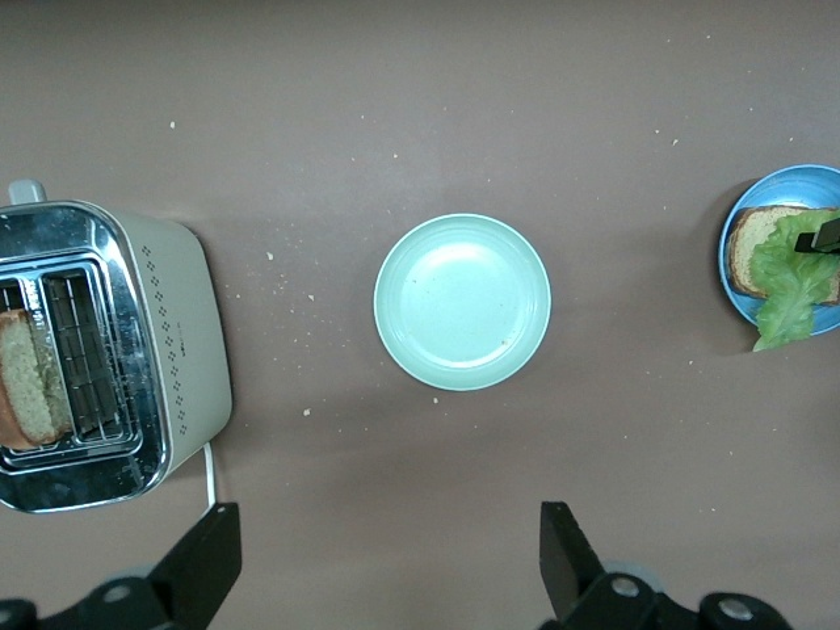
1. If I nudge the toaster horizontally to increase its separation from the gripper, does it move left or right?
left
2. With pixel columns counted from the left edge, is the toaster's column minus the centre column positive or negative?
negative
